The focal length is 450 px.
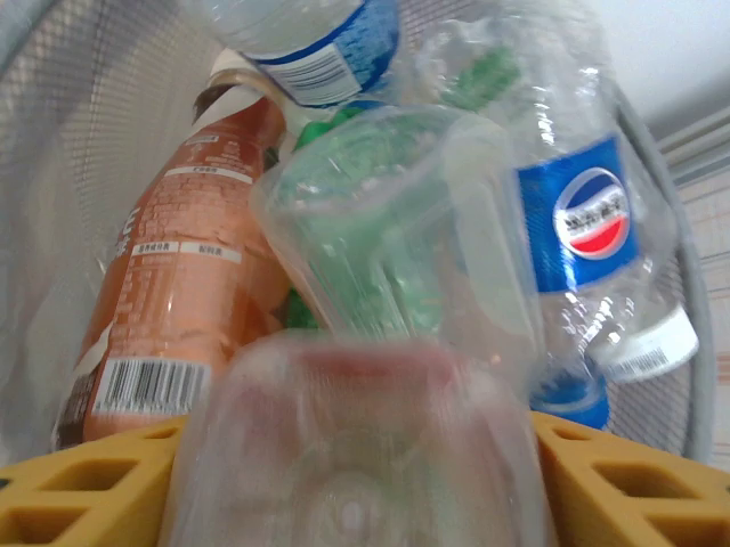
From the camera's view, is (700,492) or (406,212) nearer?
(700,492)

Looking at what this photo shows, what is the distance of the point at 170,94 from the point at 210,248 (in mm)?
80

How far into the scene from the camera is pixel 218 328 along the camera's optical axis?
0.414 ft

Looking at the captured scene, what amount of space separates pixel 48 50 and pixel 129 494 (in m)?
0.114

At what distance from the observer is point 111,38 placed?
13.5 cm

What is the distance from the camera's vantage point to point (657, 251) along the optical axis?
0.661ft

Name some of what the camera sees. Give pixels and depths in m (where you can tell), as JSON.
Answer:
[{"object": "green bottle", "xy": [299, 315]}, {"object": "red label", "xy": [374, 361], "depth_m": 0.071}, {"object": "blue label", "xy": [570, 218], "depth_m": 0.137}, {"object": "brown-labelled bottle", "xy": [172, 309], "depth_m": 0.124}]

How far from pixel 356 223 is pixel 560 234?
2.61 inches

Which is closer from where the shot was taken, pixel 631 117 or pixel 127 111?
pixel 127 111

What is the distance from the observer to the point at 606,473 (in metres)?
0.070

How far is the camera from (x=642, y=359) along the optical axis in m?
0.169

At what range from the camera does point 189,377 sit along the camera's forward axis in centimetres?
11.7

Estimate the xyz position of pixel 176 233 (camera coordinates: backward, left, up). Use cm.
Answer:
(-13.4, 5.6, 1.1)

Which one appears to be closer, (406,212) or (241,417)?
(241,417)

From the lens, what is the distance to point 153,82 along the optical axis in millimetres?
163

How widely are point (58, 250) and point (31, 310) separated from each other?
0.081 ft

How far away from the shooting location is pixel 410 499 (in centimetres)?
6.1

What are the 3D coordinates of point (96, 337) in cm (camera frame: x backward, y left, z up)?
(-12.1, 7.2, -1.8)
